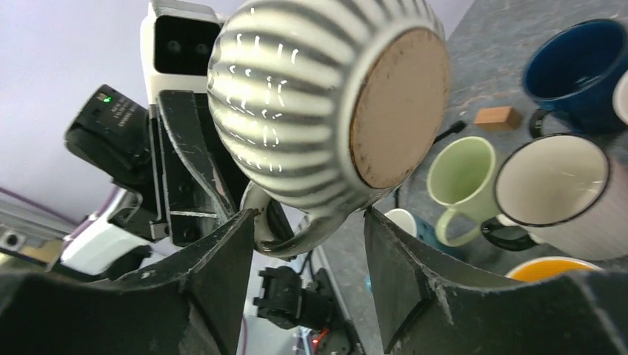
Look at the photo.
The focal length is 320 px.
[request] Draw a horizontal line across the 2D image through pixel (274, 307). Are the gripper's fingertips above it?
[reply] Yes
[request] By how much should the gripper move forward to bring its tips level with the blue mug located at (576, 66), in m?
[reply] 0.228 m
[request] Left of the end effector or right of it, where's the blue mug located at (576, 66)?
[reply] Right
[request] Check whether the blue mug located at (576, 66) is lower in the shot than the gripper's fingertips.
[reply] No
